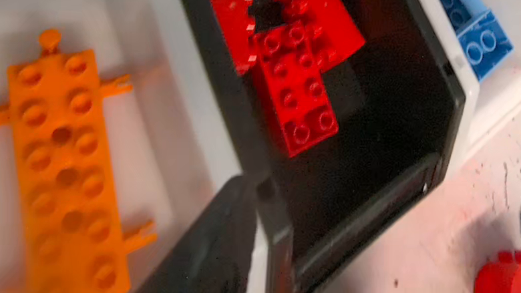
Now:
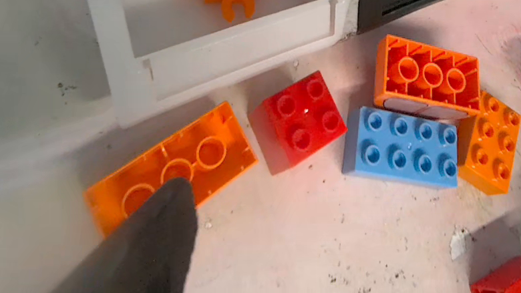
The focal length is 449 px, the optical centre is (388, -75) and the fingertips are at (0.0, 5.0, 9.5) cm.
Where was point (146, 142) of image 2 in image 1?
out of view
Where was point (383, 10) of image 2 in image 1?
[301, 290]
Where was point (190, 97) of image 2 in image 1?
out of view
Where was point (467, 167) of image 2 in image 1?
out of view
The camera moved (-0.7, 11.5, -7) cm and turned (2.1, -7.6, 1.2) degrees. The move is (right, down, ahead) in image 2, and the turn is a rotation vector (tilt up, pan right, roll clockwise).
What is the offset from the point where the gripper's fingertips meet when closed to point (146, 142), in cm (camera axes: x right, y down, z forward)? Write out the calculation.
Same point in image 1: out of view, so can't triangulate
Estimated depth ≈ 21.7 cm
Right of the camera ≈ -11.7 cm
Down from the camera ≈ 9.7 cm
From the fingertips = (right, down, depth) − fingertips = (-11.7, 9.7, 21.7) − (0.0, 5.0, 9.5) = (-11.7, 4.7, 12.2) cm
Would the fingertips close on that exact spot? no
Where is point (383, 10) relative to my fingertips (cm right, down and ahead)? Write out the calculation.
Same point in image 1: (301, 290)
Lens distortion: small
Without the rotation = (301, 290) rotated by (-2.1, 7.6, -1.2) degrees = (368, 313)
Shift in y = 313 − 10 = 303 px
Pixels from centre = 313 − (-75) = 388 px
Depth = (focal length × move down − pixels from centre × move ahead) / shift = (449 × 11.5 − 388 × (-7)) / 303 = (5163.5 − (-2716)) / 303 = 7879.5 / 303 = 26.0 cm
Right of the camera ≈ -0.3 cm
Down from the camera ≈ 4.6 cm
From the fingertips = (right, down, depth) − fingertips = (-0.3, 4.6, 26.0) − (0.0, 5.0, 9.5) = (-0.3, -0.4, 16.5) cm
Would the fingertips close on that exact spot? no
